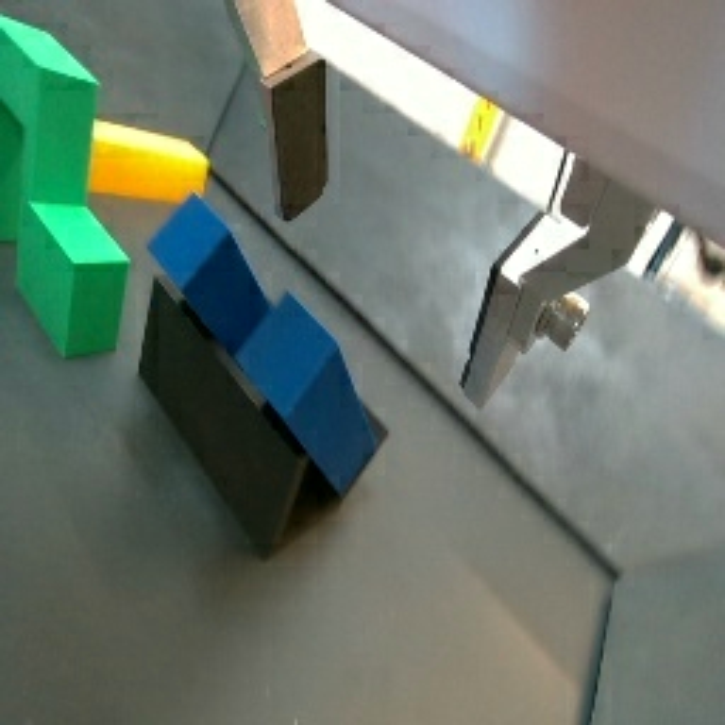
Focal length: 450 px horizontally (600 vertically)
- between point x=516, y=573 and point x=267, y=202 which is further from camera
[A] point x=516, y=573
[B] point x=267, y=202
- B
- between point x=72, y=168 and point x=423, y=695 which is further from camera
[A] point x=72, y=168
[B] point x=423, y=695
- A
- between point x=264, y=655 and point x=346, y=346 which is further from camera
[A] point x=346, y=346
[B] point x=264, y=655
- A
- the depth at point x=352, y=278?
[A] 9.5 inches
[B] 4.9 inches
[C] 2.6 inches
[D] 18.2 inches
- D
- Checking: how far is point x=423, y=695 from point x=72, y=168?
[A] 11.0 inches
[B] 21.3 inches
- A
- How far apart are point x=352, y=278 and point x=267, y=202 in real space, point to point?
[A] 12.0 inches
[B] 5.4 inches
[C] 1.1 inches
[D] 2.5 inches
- B
